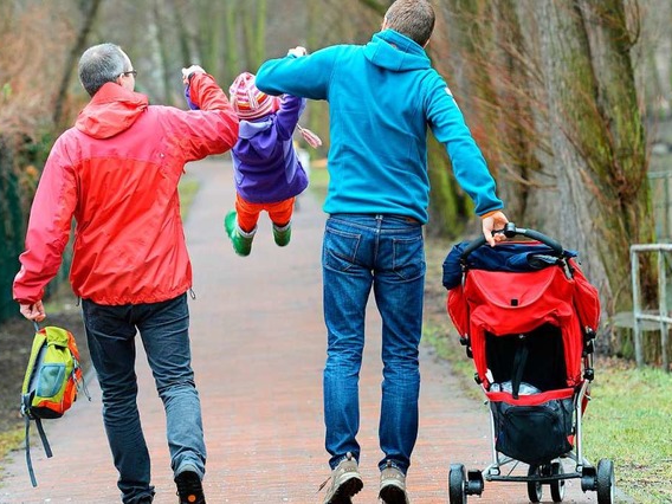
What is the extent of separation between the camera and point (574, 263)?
1093 cm

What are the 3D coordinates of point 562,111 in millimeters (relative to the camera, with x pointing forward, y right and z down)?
(21226, 1789, -1107)

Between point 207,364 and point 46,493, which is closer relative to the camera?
point 46,493

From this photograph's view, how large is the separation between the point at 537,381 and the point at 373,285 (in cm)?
106

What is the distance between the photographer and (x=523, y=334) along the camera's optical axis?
1082cm

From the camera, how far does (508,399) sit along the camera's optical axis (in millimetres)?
10940

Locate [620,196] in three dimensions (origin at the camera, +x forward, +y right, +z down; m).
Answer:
(21.43, 2.27, -0.44)

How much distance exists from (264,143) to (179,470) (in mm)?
2647

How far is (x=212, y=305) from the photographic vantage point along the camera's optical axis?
32088 mm

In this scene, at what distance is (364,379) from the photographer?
69.1 ft

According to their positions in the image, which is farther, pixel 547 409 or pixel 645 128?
pixel 645 128

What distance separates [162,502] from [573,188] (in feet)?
30.0

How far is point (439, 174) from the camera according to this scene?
44070 millimetres

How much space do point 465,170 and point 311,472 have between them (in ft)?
12.3

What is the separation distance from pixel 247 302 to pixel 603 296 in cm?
1138

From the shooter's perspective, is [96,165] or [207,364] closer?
[96,165]

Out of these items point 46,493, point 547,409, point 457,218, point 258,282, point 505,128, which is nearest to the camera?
point 547,409

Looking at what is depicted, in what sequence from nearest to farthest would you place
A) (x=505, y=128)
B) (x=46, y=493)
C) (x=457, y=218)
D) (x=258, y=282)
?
1. (x=46, y=493)
2. (x=505, y=128)
3. (x=258, y=282)
4. (x=457, y=218)

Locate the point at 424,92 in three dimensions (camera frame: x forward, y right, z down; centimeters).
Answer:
(1118, 37, -66)

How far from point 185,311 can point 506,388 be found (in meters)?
1.55

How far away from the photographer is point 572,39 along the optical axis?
69.5 feet

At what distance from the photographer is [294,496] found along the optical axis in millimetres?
12999

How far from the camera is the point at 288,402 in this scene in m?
19.2
